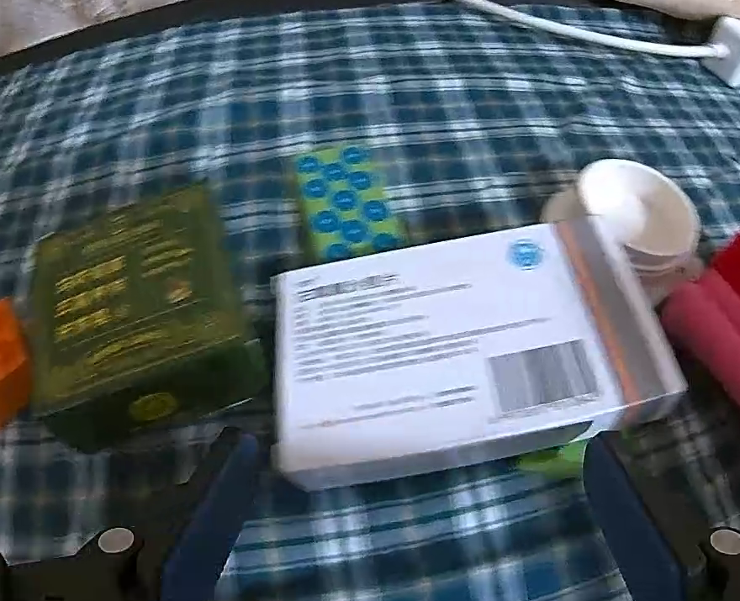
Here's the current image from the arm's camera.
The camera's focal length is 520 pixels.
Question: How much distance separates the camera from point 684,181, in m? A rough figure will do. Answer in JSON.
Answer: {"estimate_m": 0.21}

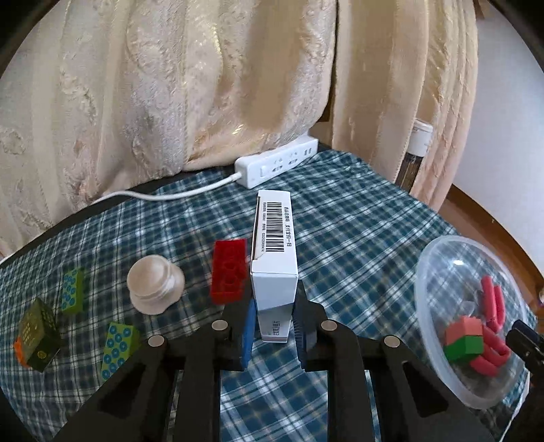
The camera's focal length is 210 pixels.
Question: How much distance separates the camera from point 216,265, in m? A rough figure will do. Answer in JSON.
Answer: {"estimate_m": 0.19}

